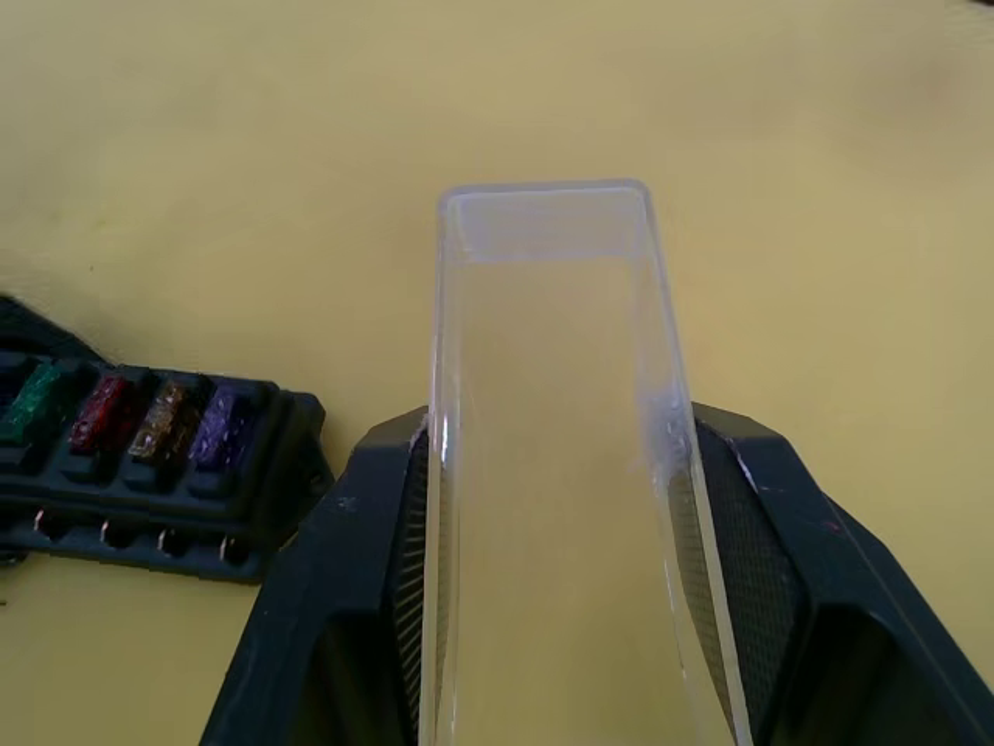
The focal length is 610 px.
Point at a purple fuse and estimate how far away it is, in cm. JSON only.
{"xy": [225, 423], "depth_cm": 13.6}
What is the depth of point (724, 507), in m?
0.075
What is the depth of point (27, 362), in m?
0.151
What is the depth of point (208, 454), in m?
0.132
